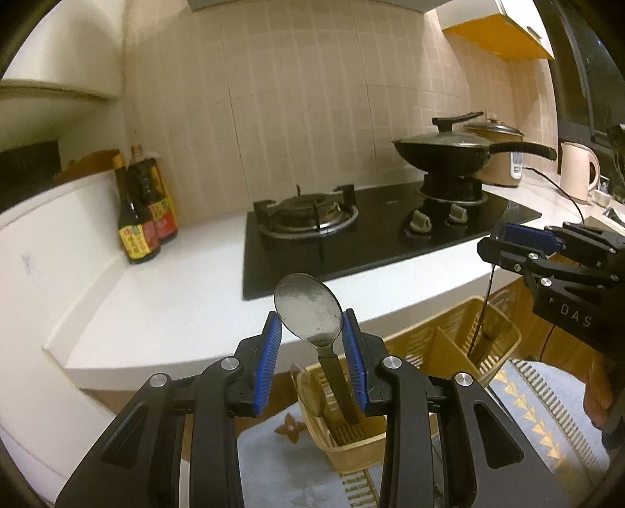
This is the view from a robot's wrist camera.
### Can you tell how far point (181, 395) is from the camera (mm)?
62 millimeters.

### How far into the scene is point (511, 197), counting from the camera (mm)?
541 millimeters.

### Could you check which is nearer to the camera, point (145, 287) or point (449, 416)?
Point (449, 416).

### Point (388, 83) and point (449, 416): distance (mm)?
913 millimeters.

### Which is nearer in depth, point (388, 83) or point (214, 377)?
Point (214, 377).

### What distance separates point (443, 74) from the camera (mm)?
646 millimeters.

